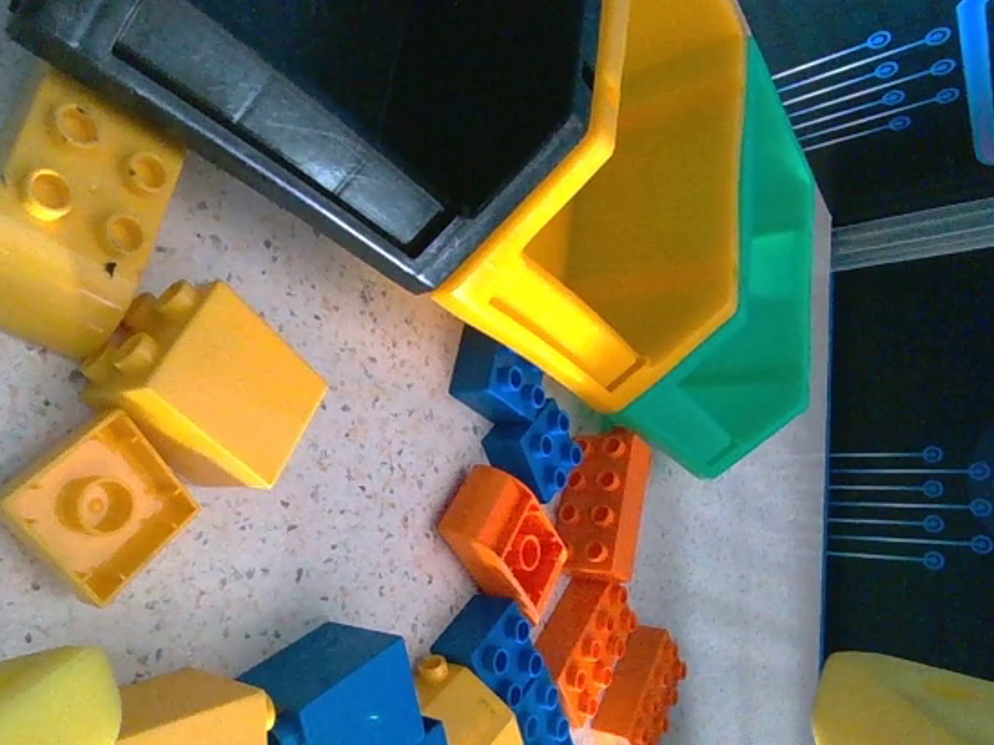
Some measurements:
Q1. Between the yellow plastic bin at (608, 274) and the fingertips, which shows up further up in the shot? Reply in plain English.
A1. The yellow plastic bin at (608, 274) is further up in the shot.

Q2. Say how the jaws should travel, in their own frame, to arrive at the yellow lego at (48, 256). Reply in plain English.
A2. The hand-frame displacement from the fingertips to the yellow lego at (48, 256) is 84 millimetres to the left, 39 millimetres up and 73 millimetres forward.

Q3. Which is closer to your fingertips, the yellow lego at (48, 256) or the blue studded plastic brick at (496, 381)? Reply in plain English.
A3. The hand is nearer to either the yellow lego at (48, 256) or the blue studded plastic brick at (496, 381), and that one is the yellow lego.

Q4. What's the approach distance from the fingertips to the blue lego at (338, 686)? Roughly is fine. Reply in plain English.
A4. The approach-axis offset between the TCP and the blue lego at (338, 686) is 61 millimetres.

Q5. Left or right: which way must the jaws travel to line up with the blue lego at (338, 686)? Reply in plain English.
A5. In the photo, the blue lego at (338, 686) is found to the left of the gripper.

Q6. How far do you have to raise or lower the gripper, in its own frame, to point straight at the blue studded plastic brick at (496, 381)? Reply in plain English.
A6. The TCP, moving up or down in the tool frame to center on the blue studded plastic brick at (496, 381), needs to go 30 millimetres down.

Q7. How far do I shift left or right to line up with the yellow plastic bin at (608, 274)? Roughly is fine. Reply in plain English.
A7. The side offset from the fingertips to the yellow plastic bin works out to 63 millimetres to the right.

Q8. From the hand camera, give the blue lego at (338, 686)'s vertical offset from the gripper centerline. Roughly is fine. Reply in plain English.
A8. Looking through the wrist camera, the vertical separation between the gripper's forward line and the blue lego at (338, 686) is 67 millimetres down.

